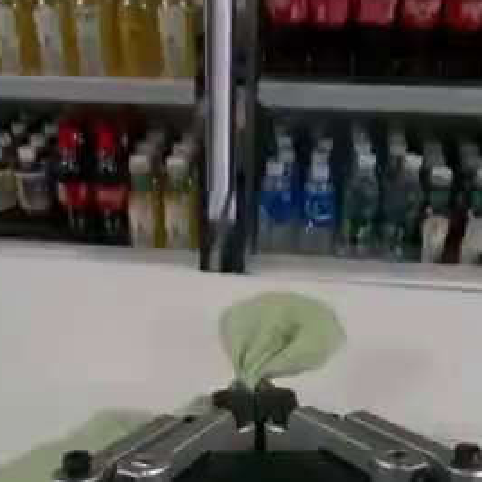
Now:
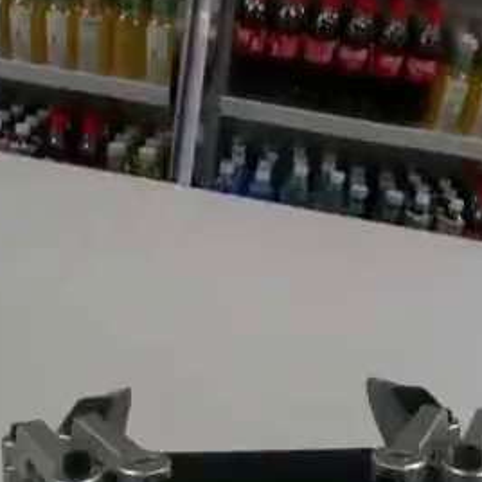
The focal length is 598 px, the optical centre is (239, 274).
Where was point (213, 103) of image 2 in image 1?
[248, 92]
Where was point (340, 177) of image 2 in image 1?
[416, 161]
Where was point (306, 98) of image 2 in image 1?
[365, 69]
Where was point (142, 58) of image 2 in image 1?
[157, 49]
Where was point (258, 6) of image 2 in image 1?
out of view
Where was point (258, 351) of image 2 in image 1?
out of view
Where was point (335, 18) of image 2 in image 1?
out of view
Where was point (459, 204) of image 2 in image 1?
out of view
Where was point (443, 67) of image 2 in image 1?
out of view
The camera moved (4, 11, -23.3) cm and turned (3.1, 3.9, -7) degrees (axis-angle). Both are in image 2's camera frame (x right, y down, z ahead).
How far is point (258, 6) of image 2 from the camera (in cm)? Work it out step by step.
Match in image 1: out of view, so can't triangulate
Depth by eye ≈ 119.4 cm
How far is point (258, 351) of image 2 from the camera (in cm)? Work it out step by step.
Match in image 1: out of view, so can't triangulate
Depth by eye ≈ 38.9 cm
